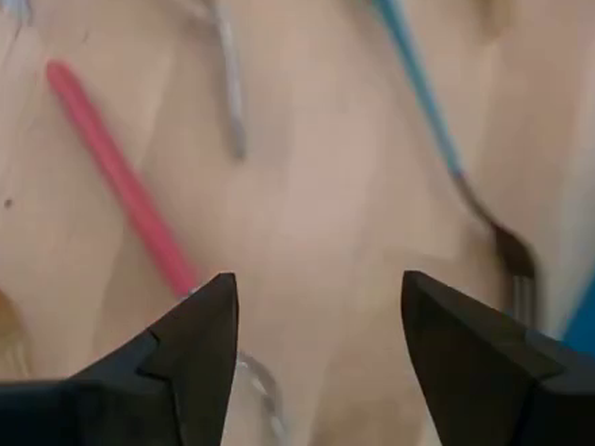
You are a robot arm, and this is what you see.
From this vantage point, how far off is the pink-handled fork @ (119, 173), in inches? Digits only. 6.4
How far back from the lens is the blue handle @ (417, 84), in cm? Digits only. 20.1
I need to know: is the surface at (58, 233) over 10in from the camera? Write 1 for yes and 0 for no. 0
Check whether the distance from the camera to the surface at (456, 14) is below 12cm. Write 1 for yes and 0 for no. 0
